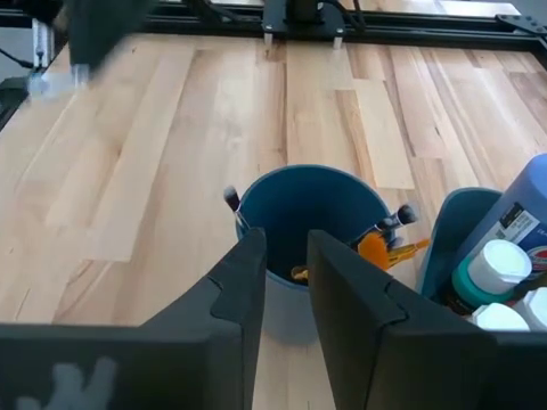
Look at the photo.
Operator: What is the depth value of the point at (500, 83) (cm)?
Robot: 53.4 cm
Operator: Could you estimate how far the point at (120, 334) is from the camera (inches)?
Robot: 1.3 in
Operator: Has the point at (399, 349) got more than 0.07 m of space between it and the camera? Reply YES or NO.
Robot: NO
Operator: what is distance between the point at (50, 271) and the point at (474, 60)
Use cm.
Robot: 62.5 cm
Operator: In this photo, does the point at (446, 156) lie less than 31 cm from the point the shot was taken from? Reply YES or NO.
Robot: NO
